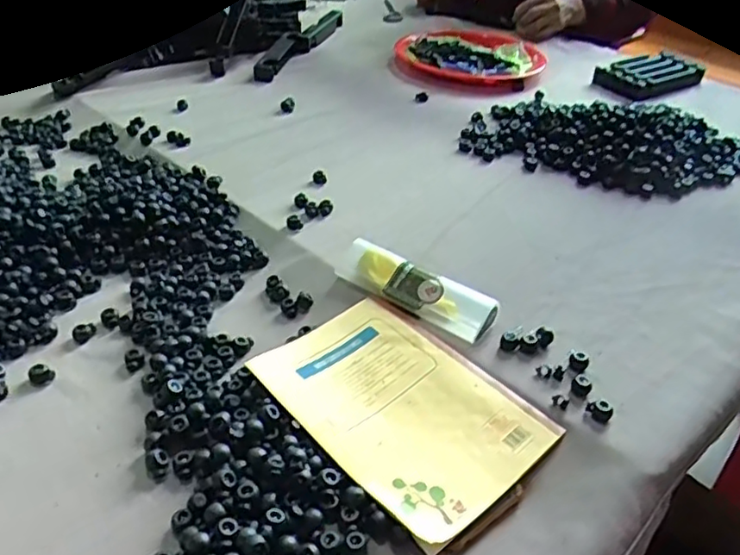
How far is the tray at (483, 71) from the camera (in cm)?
112.4
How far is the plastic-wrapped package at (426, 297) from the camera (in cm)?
57.5
